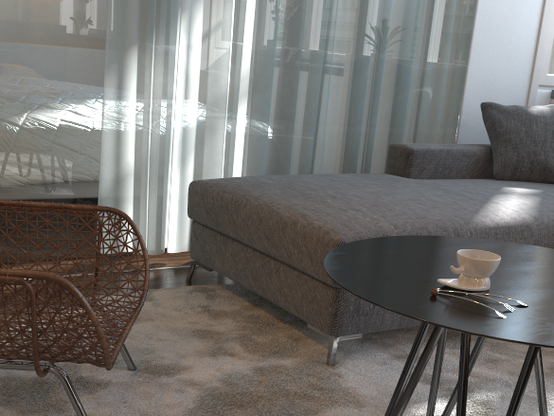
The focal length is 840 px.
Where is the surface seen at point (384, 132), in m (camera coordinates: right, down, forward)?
(0.49, -0.34, 3.91)

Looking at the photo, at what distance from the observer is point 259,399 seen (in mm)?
2197

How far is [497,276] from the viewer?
1.86 metres

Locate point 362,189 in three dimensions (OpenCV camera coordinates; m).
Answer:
(0.31, -0.07, 3.07)

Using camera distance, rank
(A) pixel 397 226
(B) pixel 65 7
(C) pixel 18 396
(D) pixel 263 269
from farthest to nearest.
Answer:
1. (B) pixel 65 7
2. (D) pixel 263 269
3. (A) pixel 397 226
4. (C) pixel 18 396

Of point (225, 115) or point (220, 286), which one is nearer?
point (220, 286)

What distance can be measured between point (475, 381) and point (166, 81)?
164 centimetres

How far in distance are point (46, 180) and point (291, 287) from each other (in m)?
1.06

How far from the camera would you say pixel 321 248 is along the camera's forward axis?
247 cm

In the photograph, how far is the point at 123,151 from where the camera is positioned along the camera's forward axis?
323 cm

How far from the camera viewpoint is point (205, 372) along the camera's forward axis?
2.36m

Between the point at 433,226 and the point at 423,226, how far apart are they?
34 millimetres

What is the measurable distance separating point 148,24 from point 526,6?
201cm

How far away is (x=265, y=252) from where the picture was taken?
2.75 m

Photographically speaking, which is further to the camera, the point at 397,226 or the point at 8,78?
the point at 8,78

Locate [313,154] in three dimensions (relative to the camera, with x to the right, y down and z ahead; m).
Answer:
(0.16, -0.23, 3.72)

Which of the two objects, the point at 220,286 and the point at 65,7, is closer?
the point at 65,7

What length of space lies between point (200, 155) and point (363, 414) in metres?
1.56

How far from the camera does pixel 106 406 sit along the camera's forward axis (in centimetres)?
208

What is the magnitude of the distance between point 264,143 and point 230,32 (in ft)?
1.55

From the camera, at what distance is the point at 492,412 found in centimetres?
225

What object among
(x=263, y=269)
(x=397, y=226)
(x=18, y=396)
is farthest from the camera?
(x=263, y=269)

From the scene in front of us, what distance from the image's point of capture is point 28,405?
206 centimetres
